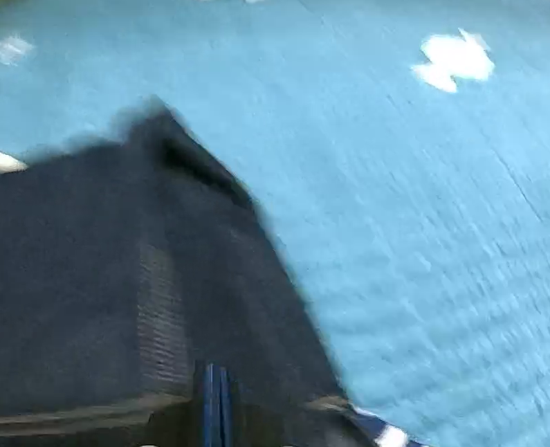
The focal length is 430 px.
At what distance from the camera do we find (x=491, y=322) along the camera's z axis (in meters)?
0.202

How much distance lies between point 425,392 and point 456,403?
17 millimetres

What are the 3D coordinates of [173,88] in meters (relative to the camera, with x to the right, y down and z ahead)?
(-0.076, -0.106, 0.315)

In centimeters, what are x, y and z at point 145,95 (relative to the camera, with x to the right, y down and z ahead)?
(-9.6, -10.1, 30.8)

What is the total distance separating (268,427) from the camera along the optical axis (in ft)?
0.293

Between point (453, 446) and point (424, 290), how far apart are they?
8.1 cm

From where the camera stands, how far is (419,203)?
9.93 inches

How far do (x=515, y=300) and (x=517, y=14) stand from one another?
56.3 cm

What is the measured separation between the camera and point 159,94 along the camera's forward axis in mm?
310

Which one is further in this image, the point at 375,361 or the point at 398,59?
the point at 398,59

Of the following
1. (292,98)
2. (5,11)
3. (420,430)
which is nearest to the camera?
(420,430)

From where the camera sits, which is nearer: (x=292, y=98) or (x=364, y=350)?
(x=364, y=350)

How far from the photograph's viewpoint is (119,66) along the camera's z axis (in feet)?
1.110

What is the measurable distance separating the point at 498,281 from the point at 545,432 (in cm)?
8.9

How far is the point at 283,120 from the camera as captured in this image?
29.5 cm

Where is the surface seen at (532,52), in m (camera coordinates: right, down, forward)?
(0.336, -0.224, 0.444)

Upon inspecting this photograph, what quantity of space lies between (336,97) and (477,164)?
0.117 metres

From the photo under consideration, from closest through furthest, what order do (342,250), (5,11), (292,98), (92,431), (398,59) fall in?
(92,431), (342,250), (292,98), (398,59), (5,11)

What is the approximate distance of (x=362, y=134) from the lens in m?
0.292

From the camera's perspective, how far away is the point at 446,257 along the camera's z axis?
22.7 cm

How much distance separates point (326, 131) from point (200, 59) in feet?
0.455

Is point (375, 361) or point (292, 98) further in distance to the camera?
point (292, 98)

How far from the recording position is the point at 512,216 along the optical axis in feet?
0.831
